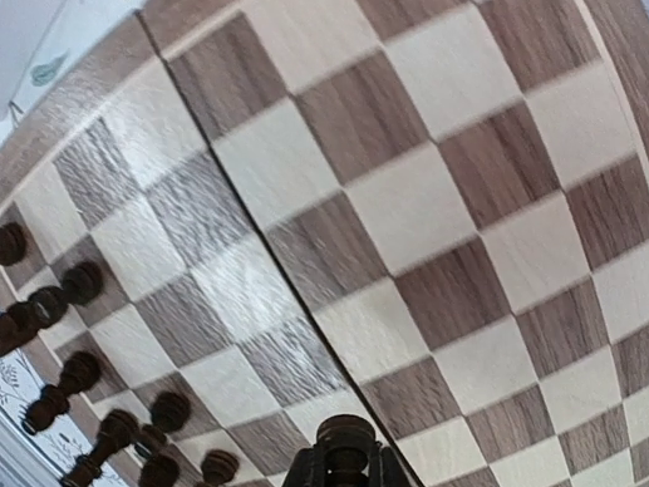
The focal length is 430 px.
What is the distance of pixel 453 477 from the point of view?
150 mm

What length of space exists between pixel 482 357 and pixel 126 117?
0.14 m

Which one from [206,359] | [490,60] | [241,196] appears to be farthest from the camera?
[206,359]

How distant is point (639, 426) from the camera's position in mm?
134

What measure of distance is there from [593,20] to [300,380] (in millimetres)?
151

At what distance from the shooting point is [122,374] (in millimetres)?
158

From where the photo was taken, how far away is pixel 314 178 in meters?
0.12

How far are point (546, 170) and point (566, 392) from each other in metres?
0.08

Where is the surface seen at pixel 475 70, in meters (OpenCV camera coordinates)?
(0.042, -0.048, 0.108)

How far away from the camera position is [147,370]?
0.15 meters

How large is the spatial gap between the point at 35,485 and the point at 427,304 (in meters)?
0.33

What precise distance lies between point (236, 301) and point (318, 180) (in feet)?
0.16

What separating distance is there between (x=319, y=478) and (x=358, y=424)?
2.5 centimetres

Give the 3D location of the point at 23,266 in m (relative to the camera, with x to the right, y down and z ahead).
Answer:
(-0.128, 0.010, 0.151)

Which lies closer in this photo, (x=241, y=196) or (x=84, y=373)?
(x=241, y=196)

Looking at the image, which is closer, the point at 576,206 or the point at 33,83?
the point at 576,206

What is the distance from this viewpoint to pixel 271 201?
0.13 m

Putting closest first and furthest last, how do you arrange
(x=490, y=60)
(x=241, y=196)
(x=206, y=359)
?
(x=490, y=60) < (x=241, y=196) < (x=206, y=359)

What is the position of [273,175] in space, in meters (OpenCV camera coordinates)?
(-0.015, -0.020, 0.125)

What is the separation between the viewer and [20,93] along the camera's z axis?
153 millimetres

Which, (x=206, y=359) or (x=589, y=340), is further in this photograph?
(x=206, y=359)

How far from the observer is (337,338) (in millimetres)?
137

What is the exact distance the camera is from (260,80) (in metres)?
0.12
